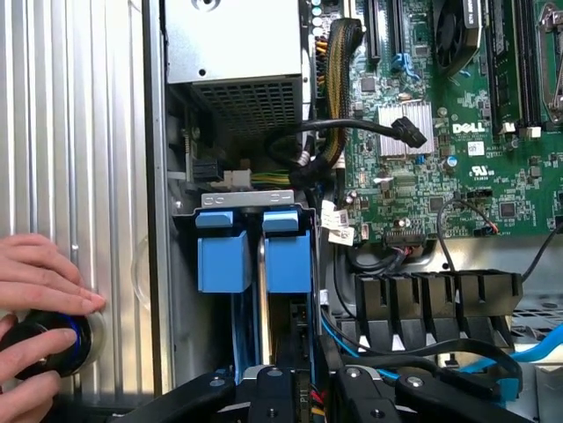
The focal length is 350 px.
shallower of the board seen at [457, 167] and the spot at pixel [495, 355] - The spot at pixel [495, 355]
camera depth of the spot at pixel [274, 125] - 22.5 cm
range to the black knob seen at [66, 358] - 29.3 cm
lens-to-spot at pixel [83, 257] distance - 33.7 cm
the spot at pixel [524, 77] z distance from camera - 28.7 cm
